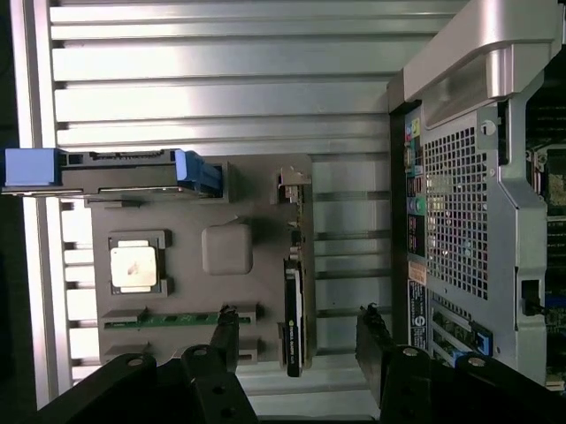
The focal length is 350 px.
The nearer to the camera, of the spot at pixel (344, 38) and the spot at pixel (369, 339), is the spot at pixel (369, 339).
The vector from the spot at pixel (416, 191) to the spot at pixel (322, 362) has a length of 0.20 m.
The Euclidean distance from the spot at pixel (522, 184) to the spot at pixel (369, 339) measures 0.14 m.
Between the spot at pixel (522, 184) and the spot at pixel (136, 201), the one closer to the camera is the spot at pixel (522, 184).
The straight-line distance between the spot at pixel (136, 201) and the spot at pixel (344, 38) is 0.26 m.
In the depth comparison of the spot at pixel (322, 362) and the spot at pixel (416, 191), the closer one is the spot at pixel (416, 191).
